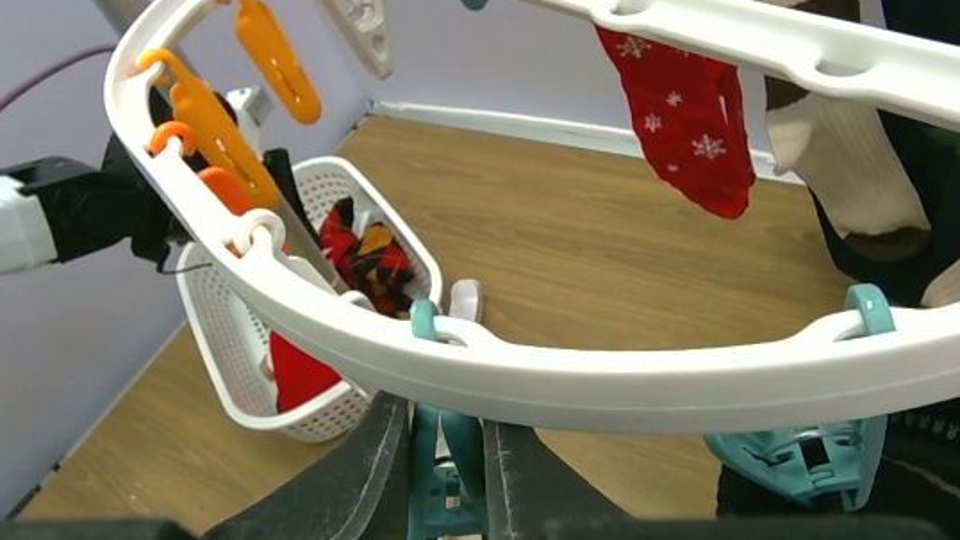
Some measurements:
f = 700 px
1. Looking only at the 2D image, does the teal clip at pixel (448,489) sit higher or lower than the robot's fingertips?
Lower.
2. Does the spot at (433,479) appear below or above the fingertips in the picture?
Below.
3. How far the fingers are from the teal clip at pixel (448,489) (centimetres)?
Approximately 2.5 cm.
